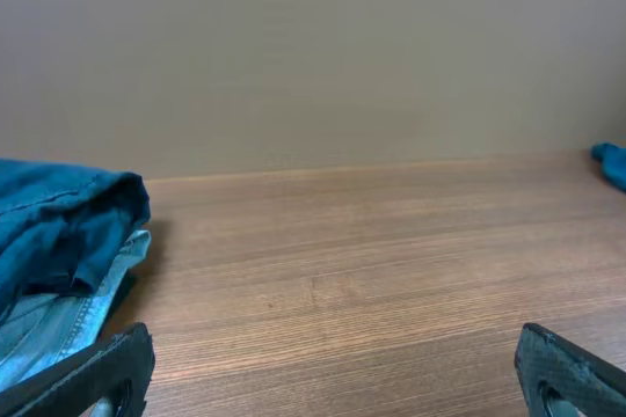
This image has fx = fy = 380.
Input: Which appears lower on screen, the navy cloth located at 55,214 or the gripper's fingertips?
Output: the gripper's fingertips
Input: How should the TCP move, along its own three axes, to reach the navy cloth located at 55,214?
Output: left by 228mm / down by 64mm / forward by 196mm
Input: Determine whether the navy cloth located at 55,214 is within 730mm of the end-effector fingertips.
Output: yes
